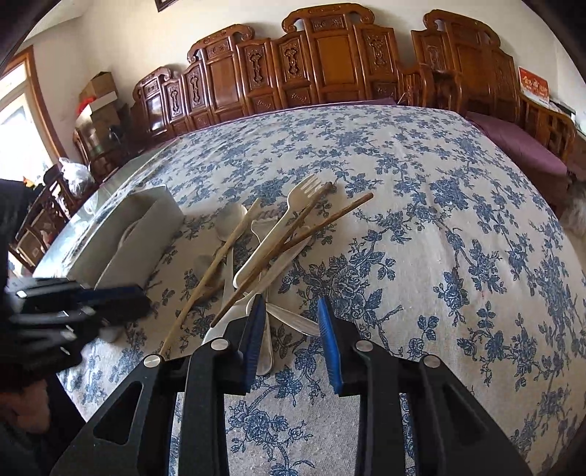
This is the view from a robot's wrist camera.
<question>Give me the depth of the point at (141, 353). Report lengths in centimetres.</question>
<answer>15.8 centimetres</answer>
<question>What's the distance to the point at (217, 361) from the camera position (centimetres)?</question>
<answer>6.9 centimetres</answer>
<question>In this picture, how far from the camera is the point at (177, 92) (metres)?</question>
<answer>1.221 metres</answer>
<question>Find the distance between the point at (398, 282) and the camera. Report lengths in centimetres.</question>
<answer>15.9 centimetres</answer>
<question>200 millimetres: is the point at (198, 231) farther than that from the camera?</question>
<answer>yep</answer>
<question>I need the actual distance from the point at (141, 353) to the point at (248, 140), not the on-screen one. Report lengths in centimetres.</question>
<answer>46.3 centimetres</answer>
